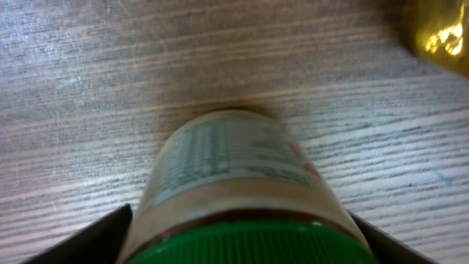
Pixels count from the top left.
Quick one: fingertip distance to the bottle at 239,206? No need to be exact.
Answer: 4 cm
